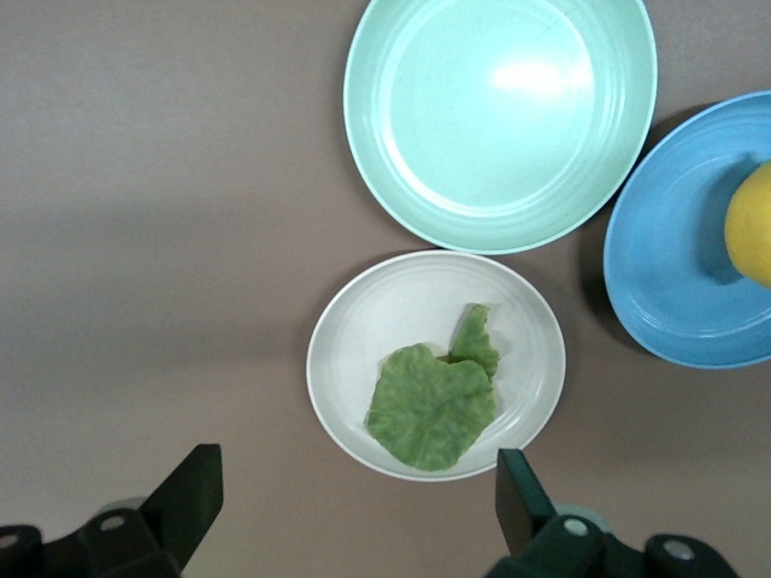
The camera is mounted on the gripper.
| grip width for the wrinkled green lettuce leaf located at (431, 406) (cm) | 9.6 |
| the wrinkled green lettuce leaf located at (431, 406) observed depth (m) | 0.376 |
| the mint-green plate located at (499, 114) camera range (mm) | 316 |
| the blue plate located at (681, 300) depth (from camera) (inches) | 14.0 |
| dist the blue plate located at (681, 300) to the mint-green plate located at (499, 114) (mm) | 201 |
